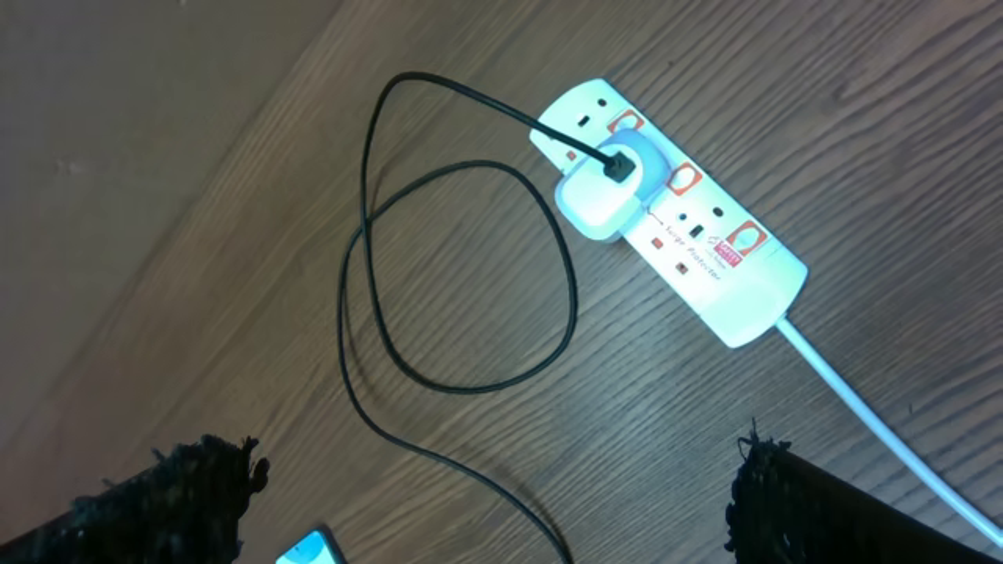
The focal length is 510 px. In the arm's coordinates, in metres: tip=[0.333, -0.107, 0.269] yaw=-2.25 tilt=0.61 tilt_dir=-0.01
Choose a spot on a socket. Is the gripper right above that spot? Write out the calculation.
Socket: at (674, 212)
Where the gripper would land: (660, 346)
Gap right in the image ~ 0.012 m
Gap up in the image ~ 0.088 m
Image right, in the arm's axes = (cos(yaw), sin(yaw)) = (cos(-2.25), sin(-2.25)) = (-0.628, -0.778)
Image up, in the arm's axes = (-sin(yaw), cos(yaw)) = (0.778, -0.628)
Move = gap right * image right + gap up * image up = 0.012 * (-0.628, -0.778) + 0.088 * (0.778, -0.628) = (0.061, -0.065) m
New position = tip + move = (0.333, -0.107) + (0.061, -0.065) = (0.394, -0.172) m
Length of the move = sqrt(0.061**2 + (-0.065)**2) = 0.089 m
Lined up (within 0.02 m)? 0.089 >= 0.02, so no
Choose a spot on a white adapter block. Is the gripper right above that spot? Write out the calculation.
White adapter block: at (601, 199)
Where the gripper would land: (660, 346)
Gap right in the image ~ -0.030 m
Gap up in the image ~ 0.094 m
Image right, in the arm's axes = (cos(yaw), sin(yaw)) = (cos(-2.25), sin(-2.25)) = (-0.628, -0.778)
Image up, in the arm's axes = (-sin(yaw), cos(yaw)) = (0.778, -0.628)
Move = gap right * image right + gap up * image up = -0.030 * (-0.628, -0.778) + 0.094 * (0.778, -0.628) = (0.092, -0.036) m
New position = tip + move = (0.333, -0.107) + (0.092, -0.036) = (0.425, -0.143) m
Length of the move = sqrt(0.092**2 + (-0.036)**2) = 0.099 m
Lined up (within 0.02 m)? 0.099 >= 0.02, so no
